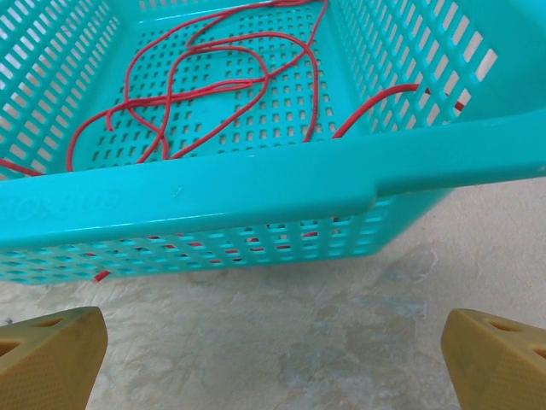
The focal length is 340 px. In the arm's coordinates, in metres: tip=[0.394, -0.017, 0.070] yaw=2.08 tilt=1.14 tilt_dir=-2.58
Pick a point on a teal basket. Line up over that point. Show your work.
Teal basket: at (258, 196)
Spot straight below the gripper: (273, 324)
Error right in the image ≈ 0.003 m
Error up in the image ≈ 0.007 m
Image right, in the arm's axes = (cos(yaw), sin(yaw)) = (cos(2.08), sin(2.08)) = (-0.487, 0.873)
Image up, in the arm's axes = (-sin(yaw), cos(yaw)) = (-0.873, -0.487)
Move = error right × image right + error up × image up = 0.003 × (-0.487, 0.873) + 0.007 × (-0.873, -0.487) = (-0.008, -0.001) m
New position = tip + move = (0.394, -0.017) + (-0.008, -0.001) = (0.386, -0.018) m
Distance to move = √((-0.008)² + (-0.001)²) = 0.008 m
Lined up to begin with (within 0.02 m)? 0.008 < 0.02, so yes
